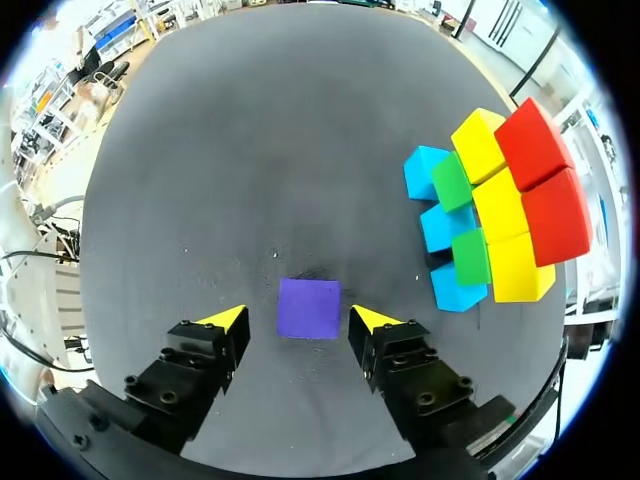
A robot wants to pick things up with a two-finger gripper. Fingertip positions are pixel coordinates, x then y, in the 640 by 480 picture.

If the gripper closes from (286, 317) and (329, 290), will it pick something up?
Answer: No

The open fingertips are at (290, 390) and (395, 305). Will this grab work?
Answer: No

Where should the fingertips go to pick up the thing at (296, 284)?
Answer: [[264, 303], [350, 304]]

